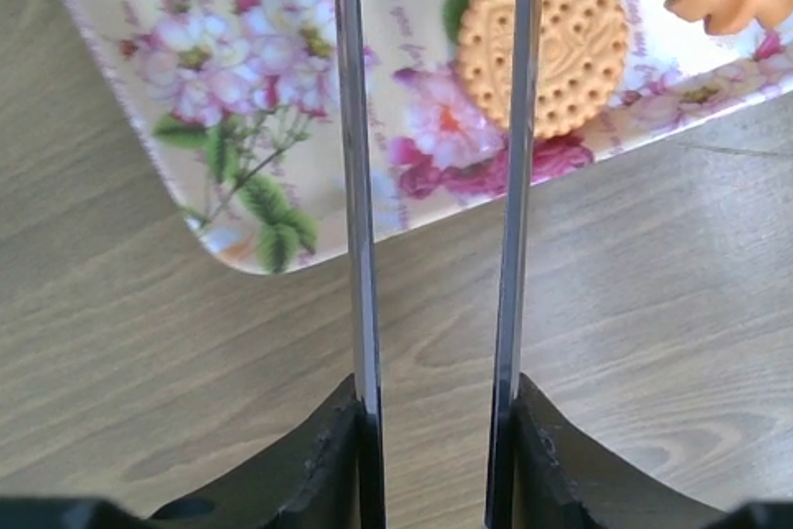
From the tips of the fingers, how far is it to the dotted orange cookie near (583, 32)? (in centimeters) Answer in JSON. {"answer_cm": 10.6}
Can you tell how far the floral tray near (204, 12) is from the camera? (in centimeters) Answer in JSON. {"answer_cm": 18.7}
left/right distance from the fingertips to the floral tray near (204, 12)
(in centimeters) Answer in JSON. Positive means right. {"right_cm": -6.9}
